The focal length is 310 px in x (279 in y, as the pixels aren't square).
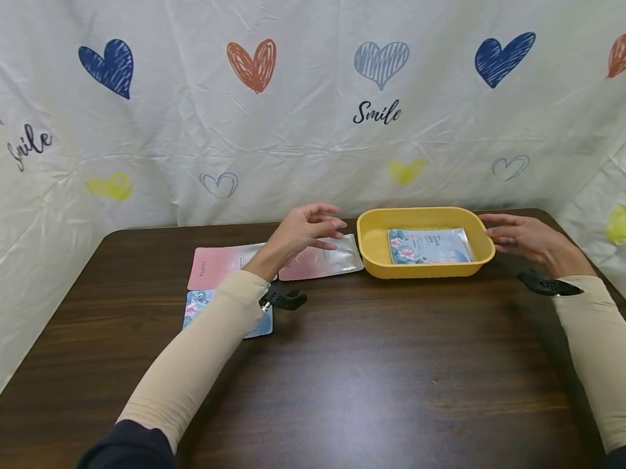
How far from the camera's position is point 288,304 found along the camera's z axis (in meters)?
0.443

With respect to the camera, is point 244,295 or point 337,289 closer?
point 244,295

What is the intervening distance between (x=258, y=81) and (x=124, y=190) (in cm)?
40.1

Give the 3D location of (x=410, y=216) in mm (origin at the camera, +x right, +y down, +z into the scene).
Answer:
(215, -45, 663)

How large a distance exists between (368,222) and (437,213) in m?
0.151

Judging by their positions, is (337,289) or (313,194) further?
(313,194)

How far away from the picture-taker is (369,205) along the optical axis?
2.358 feet

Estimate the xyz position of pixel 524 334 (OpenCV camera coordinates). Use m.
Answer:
(0.345, 0.181, 0.473)

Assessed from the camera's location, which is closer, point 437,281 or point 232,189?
point 437,281

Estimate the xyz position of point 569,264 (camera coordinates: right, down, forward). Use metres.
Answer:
(0.371, 0.049, 0.414)

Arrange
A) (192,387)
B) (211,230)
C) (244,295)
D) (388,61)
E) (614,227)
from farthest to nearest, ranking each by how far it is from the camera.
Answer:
(211,230) > (614,227) > (388,61) > (244,295) > (192,387)

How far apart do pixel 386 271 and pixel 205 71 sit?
0.470 m

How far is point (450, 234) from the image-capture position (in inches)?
24.58

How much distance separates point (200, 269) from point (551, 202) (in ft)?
2.750

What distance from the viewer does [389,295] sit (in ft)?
1.833

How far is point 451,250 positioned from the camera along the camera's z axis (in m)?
0.591

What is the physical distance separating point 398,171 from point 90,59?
54.1 cm

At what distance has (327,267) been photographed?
0.599 meters

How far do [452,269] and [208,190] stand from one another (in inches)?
20.17

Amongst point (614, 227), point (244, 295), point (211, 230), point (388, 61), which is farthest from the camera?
point (211, 230)

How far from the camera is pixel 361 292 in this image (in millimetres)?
570

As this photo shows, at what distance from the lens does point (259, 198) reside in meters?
0.672

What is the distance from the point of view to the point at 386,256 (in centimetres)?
59.5
